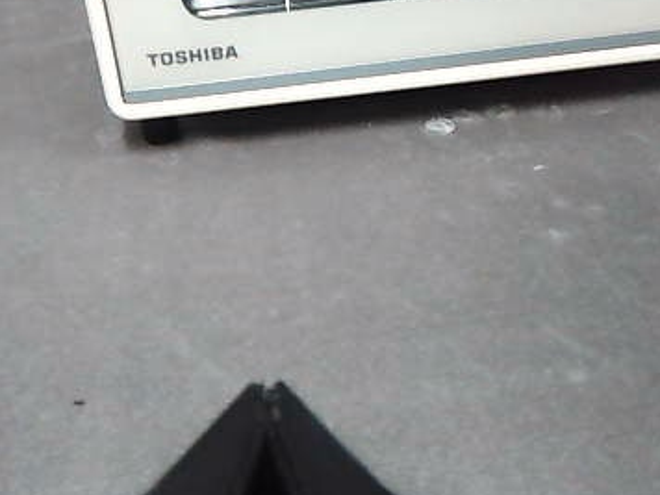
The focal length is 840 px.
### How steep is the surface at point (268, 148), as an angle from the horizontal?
About 0 deg

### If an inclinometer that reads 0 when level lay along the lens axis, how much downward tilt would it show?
About 37 deg

